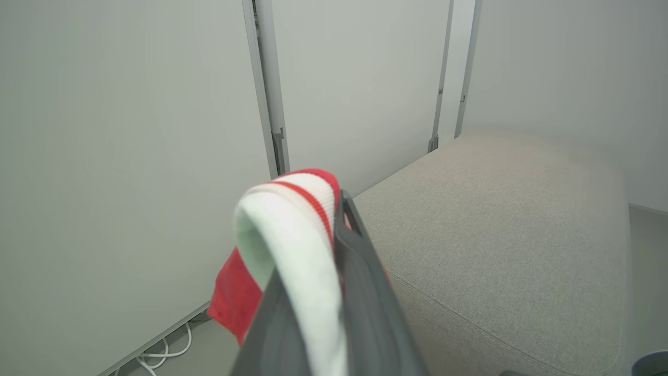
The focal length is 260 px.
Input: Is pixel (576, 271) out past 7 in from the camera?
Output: Yes.
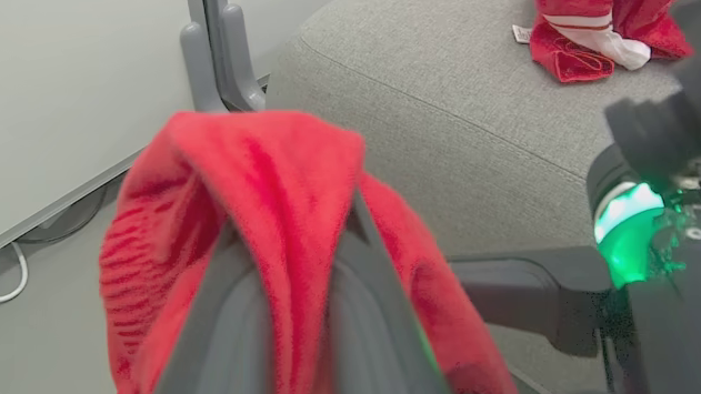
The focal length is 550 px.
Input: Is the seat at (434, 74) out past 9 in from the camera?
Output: Yes.
